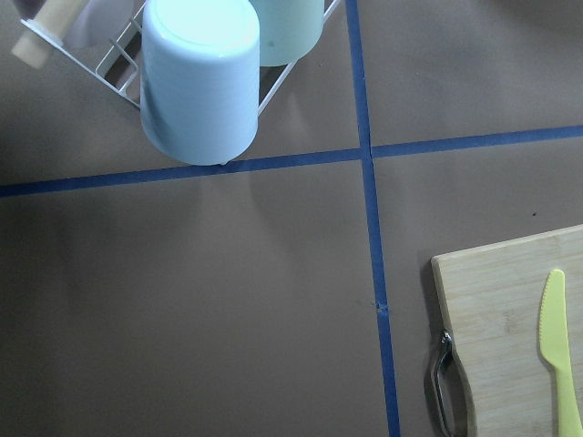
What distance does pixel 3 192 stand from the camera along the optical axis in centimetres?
36.2

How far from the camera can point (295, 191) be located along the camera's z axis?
1.188 ft

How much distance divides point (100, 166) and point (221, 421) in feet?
0.792

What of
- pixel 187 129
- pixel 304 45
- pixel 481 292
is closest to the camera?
pixel 187 129

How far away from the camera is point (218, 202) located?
0.363m

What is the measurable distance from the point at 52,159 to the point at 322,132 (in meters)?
0.233

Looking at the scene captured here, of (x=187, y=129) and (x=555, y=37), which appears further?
(x=555, y=37)

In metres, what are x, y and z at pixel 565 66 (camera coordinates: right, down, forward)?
(0.234, -0.132, 0.360)

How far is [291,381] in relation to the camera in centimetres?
36.1

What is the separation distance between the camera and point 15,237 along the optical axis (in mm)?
363

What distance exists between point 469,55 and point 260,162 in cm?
20.1

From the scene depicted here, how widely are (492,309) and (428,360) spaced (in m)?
0.068

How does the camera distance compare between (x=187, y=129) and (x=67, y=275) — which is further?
(x=67, y=275)

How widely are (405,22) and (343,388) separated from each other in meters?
0.317

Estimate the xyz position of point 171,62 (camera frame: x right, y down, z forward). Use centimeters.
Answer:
(-5.9, -7.7, 20.7)

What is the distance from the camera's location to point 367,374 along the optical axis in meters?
0.361

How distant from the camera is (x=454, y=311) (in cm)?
34.8

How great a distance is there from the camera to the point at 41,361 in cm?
36.2

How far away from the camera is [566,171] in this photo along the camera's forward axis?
36.0 centimetres

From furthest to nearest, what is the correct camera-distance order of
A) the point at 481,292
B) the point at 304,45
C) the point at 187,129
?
the point at 481,292 → the point at 304,45 → the point at 187,129

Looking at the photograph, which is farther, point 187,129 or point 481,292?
point 481,292

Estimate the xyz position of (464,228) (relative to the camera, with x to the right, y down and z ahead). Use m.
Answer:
(0.146, 0.007, 0.361)

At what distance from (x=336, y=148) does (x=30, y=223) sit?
0.270 m
